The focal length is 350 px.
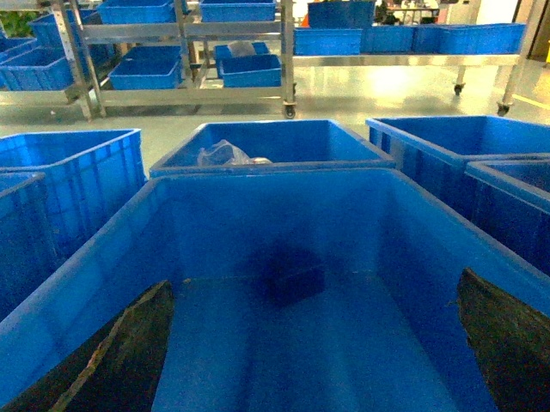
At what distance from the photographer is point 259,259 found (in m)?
0.505

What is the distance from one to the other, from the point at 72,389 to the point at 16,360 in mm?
159

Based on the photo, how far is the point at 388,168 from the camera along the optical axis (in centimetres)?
46.1

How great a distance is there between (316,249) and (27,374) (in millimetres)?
367

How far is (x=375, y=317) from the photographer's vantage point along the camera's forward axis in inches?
16.62

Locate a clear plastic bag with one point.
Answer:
(225, 154)

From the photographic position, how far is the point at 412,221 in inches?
15.05

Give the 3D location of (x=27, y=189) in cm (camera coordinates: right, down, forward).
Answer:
(-32.8, -3.3, 44.7)

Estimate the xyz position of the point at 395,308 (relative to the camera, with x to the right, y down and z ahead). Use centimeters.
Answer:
(14.1, 11.7, 43.1)

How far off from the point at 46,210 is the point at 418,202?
49.4 cm

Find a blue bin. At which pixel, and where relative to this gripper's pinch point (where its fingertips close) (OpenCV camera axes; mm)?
(104, 249), offset (-154, 6, 183)

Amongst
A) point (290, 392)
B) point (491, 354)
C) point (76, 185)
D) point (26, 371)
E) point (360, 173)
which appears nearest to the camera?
point (491, 354)

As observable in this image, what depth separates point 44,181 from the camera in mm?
479

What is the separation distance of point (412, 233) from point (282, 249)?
0.188 meters

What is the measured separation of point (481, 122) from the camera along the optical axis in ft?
3.008

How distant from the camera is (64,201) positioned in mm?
553

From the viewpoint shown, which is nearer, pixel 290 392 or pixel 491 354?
pixel 491 354

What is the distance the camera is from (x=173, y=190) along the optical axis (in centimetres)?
45.6

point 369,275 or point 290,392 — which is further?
point 369,275
